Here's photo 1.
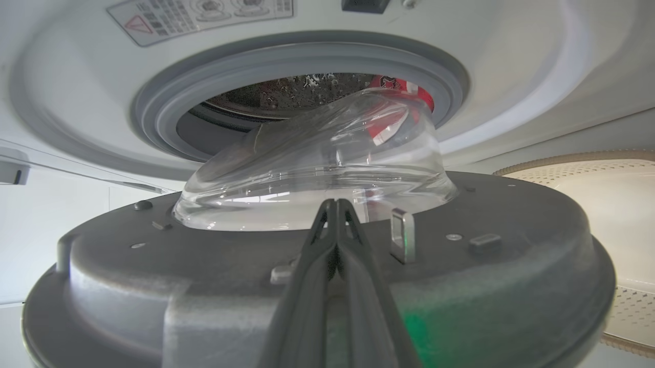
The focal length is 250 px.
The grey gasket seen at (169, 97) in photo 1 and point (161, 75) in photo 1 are 2.1 centimetres apart.
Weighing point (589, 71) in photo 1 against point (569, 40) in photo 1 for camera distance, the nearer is point (569, 40) in photo 1.
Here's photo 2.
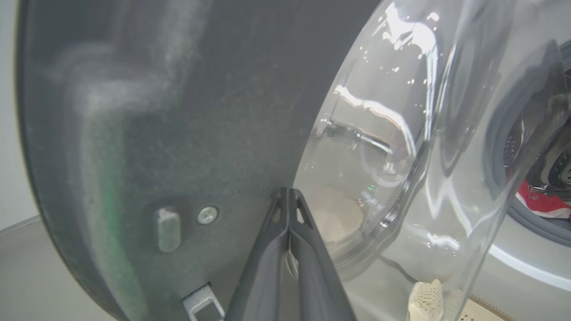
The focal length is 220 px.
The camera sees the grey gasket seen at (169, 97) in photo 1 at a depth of 18.5 centimetres.
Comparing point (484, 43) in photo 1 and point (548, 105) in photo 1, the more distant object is point (548, 105) in photo 1.
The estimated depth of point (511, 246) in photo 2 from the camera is 39.2 centimetres.
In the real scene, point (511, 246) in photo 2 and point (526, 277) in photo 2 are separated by 7.2 centimetres, point to point.
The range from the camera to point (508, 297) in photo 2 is 39.8 centimetres.
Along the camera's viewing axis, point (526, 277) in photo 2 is 39.0 centimetres out.
